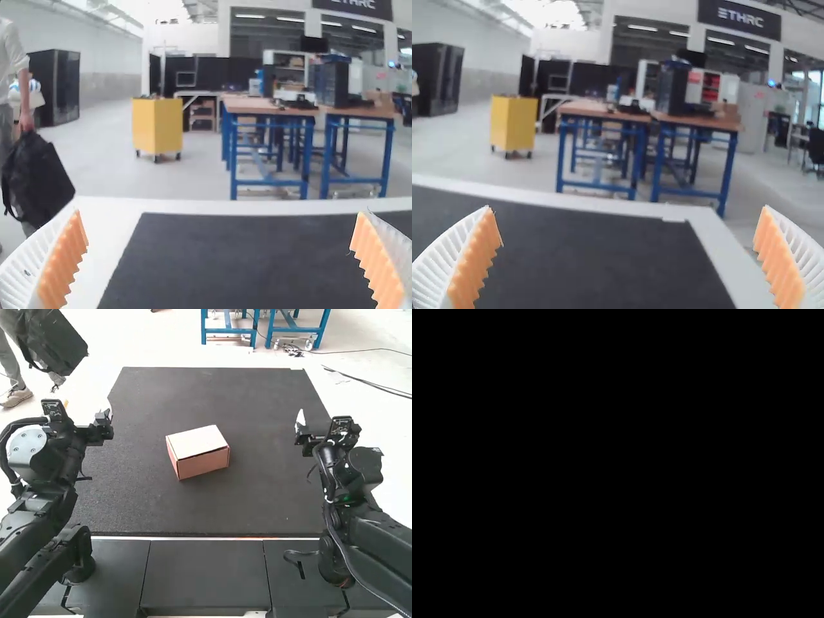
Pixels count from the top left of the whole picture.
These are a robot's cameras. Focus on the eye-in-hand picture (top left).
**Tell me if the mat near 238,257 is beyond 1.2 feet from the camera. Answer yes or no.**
yes

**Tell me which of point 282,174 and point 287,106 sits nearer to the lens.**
That's point 287,106.

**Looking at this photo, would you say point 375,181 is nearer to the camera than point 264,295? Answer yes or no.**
no

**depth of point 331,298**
Roughly 1.9 feet.

